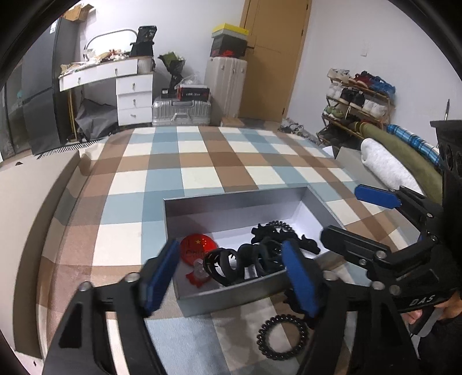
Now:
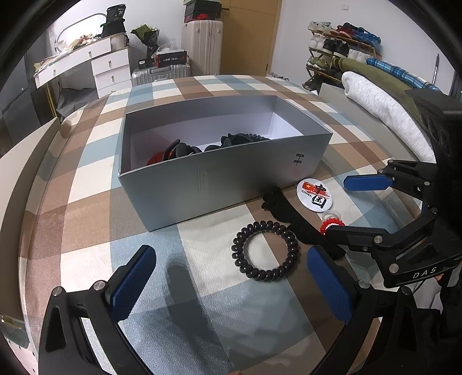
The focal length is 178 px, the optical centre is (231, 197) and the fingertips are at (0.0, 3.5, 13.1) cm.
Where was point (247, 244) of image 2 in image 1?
[269, 332]
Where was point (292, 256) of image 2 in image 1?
[301, 341]
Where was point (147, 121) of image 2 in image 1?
[184, 208]
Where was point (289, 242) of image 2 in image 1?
[301, 331]
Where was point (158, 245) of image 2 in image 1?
[194, 331]
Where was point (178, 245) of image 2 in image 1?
[212, 332]
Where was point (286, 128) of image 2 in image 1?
[309, 217]
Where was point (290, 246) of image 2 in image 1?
[301, 334]
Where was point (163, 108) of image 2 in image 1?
[201, 198]
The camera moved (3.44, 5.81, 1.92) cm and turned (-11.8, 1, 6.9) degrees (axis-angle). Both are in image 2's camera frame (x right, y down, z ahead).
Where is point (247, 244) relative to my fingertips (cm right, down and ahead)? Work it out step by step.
Same point in image 1: (269, 332)
Lens distortion: too large to triangulate
Estimated depth ≈ 13.8 cm
Right of the camera = (x − centre x) × depth ÷ focal length = (247 − 231) × 13.8 ÷ 178 = 1.2 cm
Down from the camera = (y − centre y) × depth ÷ focal length = (244 − 197) × 13.8 ÷ 178 = 3.6 cm
Offset = (right, down, depth) − fingertips = (1.2, 3.6, 13.8) − (0.0, 3.5, 13.1) = (1.2, 0.1, 0.7) cm
Would closing now pinch that exact spot? maybe
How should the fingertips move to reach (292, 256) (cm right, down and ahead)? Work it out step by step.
Same point in image 1: (301, 341)
Lens distortion: too large to triangulate
Estimated depth ≈ 12.6 cm
Right of the camera ≈ 4.7 cm
Down from the camera ≈ 4.5 cm
Offset = (right, down, depth) − fingertips = (4.7, 4.5, 12.6) − (0.0, 3.5, 13.1) = (4.7, 1.0, -0.5) cm
Would closing now pinch that exact spot? maybe
